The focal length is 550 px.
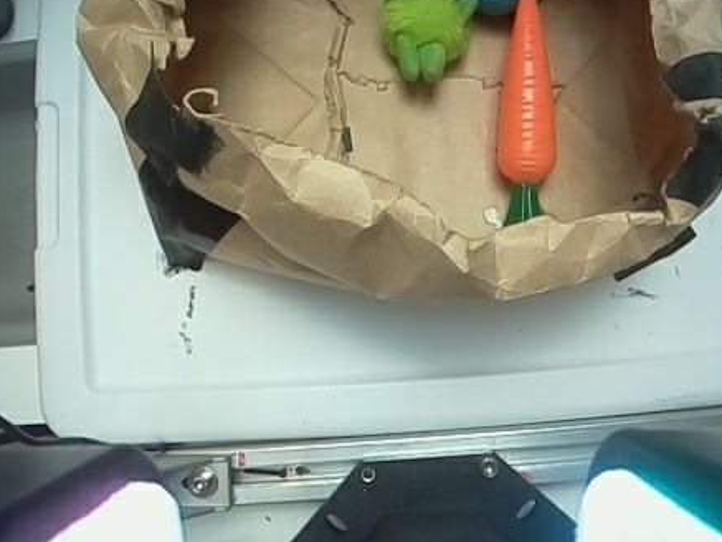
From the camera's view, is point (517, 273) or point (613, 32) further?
point (613, 32)

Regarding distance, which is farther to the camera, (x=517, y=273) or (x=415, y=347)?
(x=415, y=347)

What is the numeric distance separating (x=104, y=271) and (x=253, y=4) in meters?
0.169

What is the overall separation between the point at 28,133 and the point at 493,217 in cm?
27.1

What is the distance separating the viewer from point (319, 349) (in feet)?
0.933

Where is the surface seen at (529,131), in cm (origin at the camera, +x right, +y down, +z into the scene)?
(8.5, -7.1, 27.6)

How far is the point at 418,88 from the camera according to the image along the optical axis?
300 millimetres

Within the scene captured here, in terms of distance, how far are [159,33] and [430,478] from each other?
23.0 cm

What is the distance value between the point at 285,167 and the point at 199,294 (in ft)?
0.435

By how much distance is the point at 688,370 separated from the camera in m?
0.277

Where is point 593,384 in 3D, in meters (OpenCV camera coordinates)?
(0.121, 0.059, 0.278)

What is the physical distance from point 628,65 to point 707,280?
124 mm

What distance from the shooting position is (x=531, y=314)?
28.3cm

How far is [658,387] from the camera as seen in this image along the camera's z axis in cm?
27.7

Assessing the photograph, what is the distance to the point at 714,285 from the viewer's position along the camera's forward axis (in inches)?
11.15

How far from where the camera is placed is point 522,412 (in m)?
0.278

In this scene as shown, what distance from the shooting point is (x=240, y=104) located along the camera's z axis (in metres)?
0.299

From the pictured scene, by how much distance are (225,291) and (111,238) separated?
0.229 feet

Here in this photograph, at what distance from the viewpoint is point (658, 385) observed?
0.909ft

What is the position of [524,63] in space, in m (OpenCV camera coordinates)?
(0.083, -0.106, 0.277)
